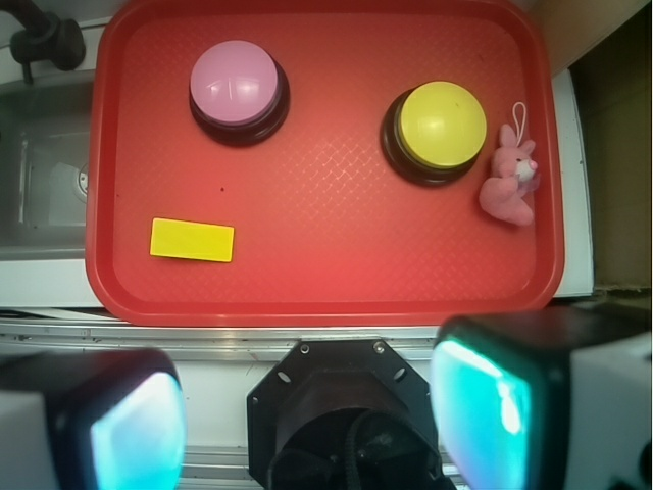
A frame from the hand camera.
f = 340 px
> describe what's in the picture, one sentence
A top-down view of a red tray beside a sink, holding a pink dome button, a yellow dome button, a yellow rectangular block and a small pink plush animal, with the gripper at the bottom of the frame.
> Quick one: depth of the spot @ (192, 239)?
0.273 meters
> How far off is the spot at (541, 115) from whoever took this picture?
0.276 meters
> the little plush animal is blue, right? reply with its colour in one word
Pink
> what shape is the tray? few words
Rectangle with rounded corners
> what's the real distance the spot at (216, 90) to the spot @ (192, 239)
0.120 meters
